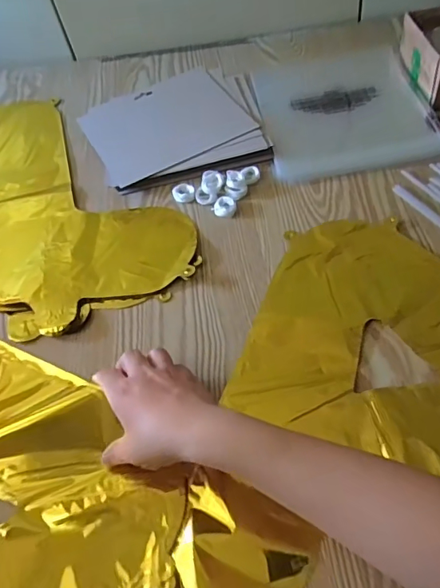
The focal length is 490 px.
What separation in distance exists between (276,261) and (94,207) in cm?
23.6

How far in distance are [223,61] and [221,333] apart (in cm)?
46.7

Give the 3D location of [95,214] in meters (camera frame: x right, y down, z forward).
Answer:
(-0.146, -0.094, 0.578)

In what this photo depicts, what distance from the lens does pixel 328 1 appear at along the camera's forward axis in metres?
0.805

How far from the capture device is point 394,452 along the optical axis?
15.01 inches

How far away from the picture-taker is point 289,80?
67.2 cm

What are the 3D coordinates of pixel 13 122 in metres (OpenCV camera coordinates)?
(-0.296, -0.246, 0.705)

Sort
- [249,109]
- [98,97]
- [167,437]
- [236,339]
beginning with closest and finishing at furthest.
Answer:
1. [167,437]
2. [236,339]
3. [249,109]
4. [98,97]

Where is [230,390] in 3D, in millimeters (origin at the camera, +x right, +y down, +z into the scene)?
(9, 84, 436)

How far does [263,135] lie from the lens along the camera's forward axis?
0.607 meters

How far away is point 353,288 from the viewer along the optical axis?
47.4 centimetres

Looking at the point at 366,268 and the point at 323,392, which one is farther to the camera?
the point at 366,268

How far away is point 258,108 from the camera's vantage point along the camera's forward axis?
0.646 m

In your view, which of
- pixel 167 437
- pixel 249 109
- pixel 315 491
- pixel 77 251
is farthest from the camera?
pixel 249 109

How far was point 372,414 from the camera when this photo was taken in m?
0.402

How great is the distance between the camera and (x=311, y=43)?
29.85 inches

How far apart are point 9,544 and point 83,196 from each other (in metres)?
0.374

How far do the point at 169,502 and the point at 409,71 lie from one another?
617 millimetres

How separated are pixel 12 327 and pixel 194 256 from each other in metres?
0.195

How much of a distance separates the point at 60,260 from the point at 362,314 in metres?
0.322

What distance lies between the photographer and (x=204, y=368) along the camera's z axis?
45.1cm

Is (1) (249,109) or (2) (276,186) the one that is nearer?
(2) (276,186)

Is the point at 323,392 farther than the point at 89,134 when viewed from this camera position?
No
